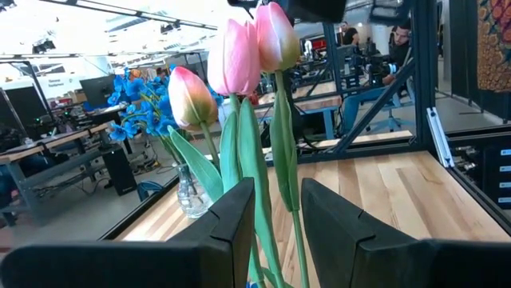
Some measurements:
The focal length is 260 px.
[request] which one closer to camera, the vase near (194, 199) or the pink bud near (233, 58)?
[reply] The pink bud
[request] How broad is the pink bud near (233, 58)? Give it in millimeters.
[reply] About 30 millimeters
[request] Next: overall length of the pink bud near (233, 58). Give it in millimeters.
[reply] About 43 millimeters
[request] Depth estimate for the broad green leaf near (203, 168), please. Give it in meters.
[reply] About 0.163 meters
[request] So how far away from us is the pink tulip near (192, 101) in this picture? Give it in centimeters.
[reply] About 16.3 centimeters
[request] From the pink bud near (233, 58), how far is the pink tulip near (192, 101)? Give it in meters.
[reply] About 0.038 meters
